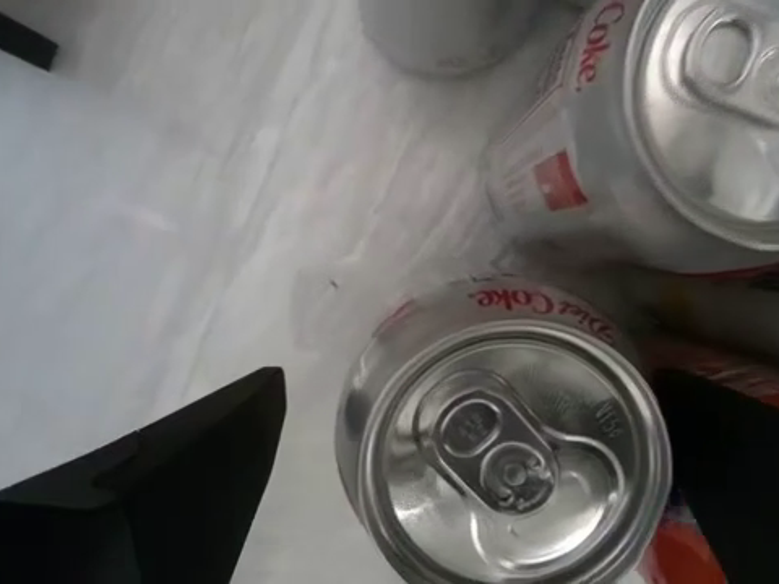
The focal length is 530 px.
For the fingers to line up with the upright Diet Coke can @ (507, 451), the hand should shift 0.5 cm to the right.
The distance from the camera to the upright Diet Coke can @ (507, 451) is 8.5 cm.
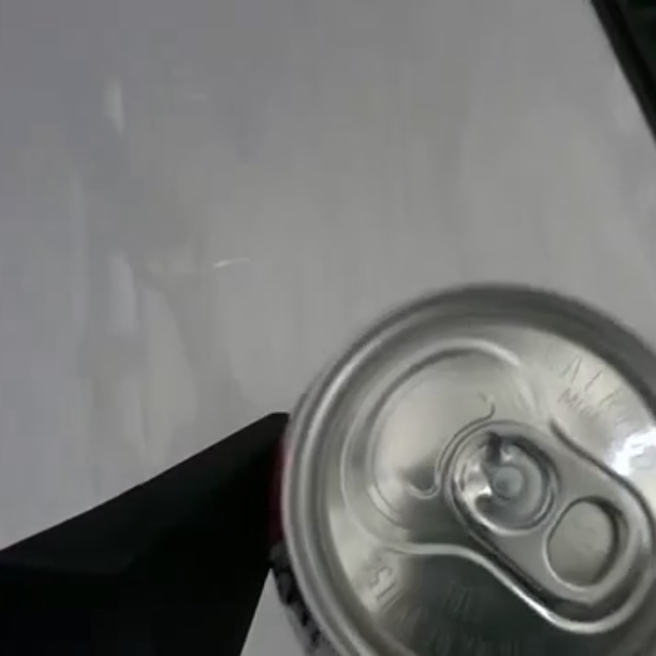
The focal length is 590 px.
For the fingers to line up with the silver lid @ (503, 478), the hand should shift 0.1 cm to the right.
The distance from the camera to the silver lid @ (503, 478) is 7.3 cm.
